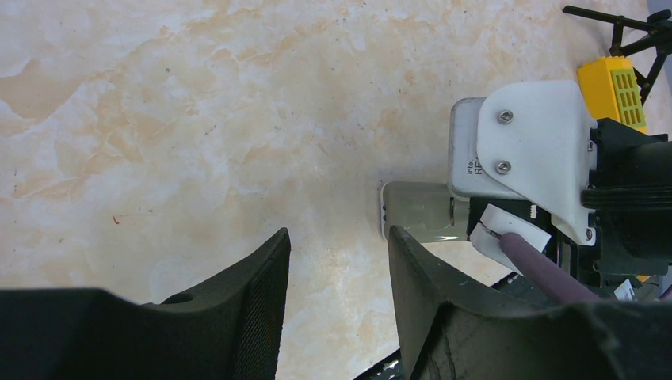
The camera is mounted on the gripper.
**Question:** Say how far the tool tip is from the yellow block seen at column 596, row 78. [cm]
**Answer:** About 43.2 cm.

